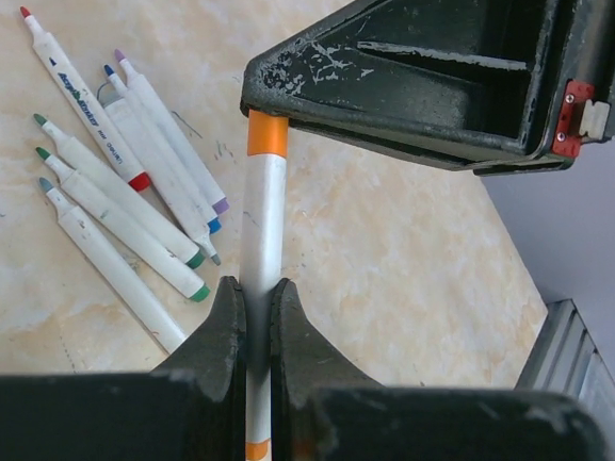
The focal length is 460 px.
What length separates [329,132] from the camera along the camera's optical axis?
14.7cm

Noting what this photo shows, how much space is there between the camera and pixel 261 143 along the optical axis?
0.134m

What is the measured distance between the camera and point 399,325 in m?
0.365

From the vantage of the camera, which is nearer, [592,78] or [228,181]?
[592,78]

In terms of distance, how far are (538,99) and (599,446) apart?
4.51 inches

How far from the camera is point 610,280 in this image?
0.604 metres

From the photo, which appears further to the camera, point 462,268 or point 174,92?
point 462,268

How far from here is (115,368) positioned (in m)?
0.205

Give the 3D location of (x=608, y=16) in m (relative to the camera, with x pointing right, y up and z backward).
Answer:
(0.076, 0.055, -0.125)

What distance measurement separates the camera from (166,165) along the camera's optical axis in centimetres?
24.7

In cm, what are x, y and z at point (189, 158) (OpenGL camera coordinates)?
(-6.8, 4.2, -25.9)

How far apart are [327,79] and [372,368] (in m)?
0.243

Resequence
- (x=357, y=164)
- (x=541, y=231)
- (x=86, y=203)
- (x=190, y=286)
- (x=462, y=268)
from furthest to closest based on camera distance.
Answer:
1. (x=541, y=231)
2. (x=462, y=268)
3. (x=357, y=164)
4. (x=190, y=286)
5. (x=86, y=203)

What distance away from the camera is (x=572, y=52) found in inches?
4.87

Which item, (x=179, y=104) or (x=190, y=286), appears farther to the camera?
(x=179, y=104)

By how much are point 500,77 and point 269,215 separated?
0.076 metres

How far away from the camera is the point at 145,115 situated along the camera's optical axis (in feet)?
0.808

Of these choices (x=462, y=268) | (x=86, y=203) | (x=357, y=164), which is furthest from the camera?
(x=462, y=268)

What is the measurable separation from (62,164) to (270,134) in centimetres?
13.3

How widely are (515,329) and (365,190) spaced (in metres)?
0.243

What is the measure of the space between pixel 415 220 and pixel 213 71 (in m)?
0.223

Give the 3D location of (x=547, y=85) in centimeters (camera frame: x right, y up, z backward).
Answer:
(6.2, 3.8, -12.6)

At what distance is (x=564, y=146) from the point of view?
126mm
